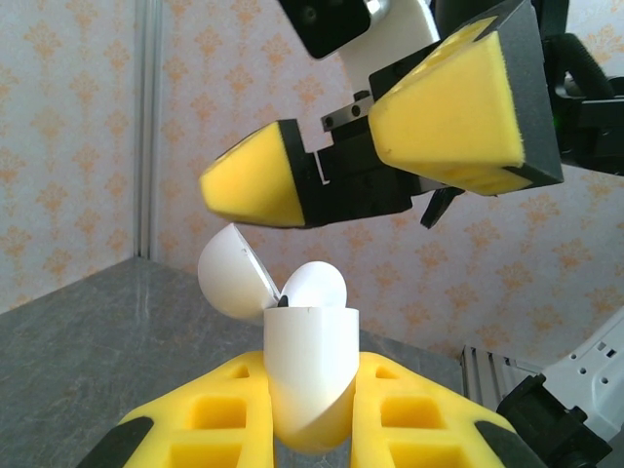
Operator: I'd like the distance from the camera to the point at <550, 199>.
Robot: ~61.3 cm
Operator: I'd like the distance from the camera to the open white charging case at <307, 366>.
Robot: ~7.2 cm
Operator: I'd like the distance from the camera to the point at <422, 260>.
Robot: ~70.4 cm
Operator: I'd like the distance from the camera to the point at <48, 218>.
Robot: ~66.2 cm
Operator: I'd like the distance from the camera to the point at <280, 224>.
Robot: ~19.8 cm
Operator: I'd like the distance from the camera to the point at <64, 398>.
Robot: ~46.4 cm
